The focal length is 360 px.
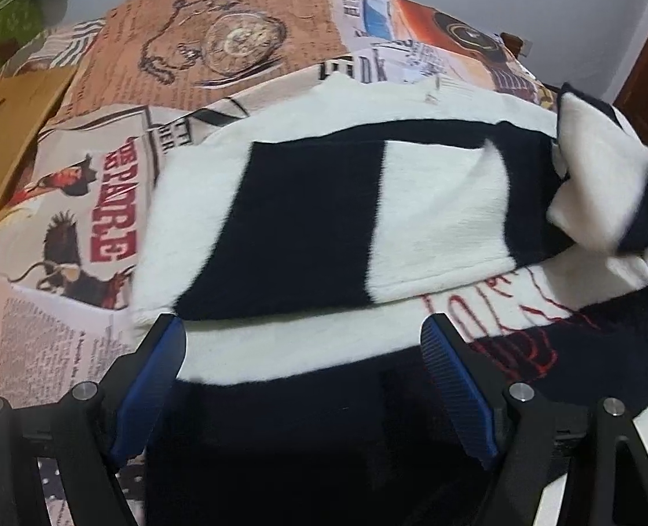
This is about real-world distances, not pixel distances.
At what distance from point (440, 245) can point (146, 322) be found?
177 millimetres

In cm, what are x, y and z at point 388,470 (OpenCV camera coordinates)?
(2.9, 9.2, 13.7)

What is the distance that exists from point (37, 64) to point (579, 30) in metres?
2.292

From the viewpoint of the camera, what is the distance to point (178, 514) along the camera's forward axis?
0.395ft

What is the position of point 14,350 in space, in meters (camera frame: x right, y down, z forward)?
(-0.201, 0.065, 0.164)

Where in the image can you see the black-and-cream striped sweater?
(359,223)

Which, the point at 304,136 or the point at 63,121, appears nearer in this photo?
the point at 304,136

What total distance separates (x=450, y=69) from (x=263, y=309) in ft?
1.221

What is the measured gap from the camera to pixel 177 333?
0.342ft

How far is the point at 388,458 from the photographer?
0.462ft

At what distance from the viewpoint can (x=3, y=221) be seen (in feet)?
0.708

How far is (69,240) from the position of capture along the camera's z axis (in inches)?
8.68

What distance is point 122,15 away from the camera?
43.2cm

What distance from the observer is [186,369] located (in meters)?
0.172

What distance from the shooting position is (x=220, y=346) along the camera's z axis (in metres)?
0.181

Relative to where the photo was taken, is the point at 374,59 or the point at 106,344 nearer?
the point at 106,344

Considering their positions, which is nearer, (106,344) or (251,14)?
(106,344)

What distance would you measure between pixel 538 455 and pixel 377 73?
0.407m
